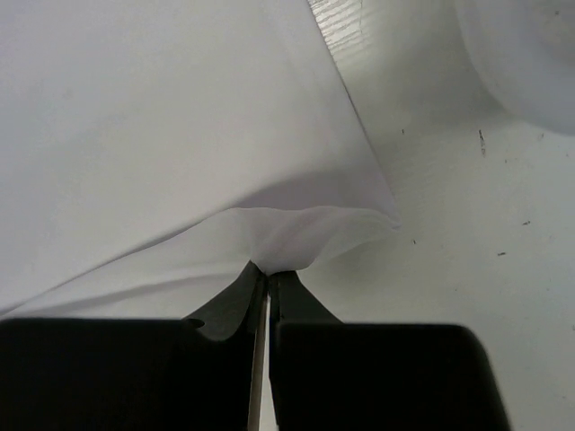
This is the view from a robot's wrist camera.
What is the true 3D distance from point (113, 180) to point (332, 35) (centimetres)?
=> 15.0
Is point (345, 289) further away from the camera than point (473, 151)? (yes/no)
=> Yes.
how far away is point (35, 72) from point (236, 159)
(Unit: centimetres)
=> 12.0
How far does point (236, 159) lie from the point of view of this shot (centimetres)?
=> 20.0
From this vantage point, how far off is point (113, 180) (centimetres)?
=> 21.3
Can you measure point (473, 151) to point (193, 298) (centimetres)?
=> 19.4
